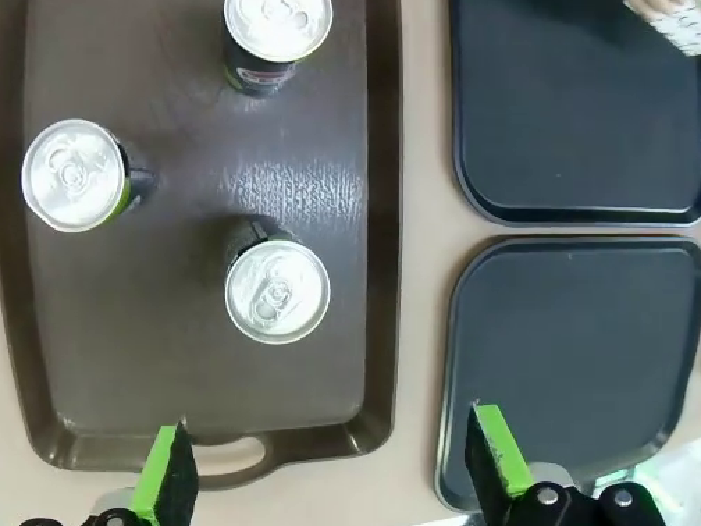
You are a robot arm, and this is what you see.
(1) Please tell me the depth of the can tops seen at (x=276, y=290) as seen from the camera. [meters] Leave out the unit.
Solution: 0.241
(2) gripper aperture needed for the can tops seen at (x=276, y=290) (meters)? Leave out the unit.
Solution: 0.052
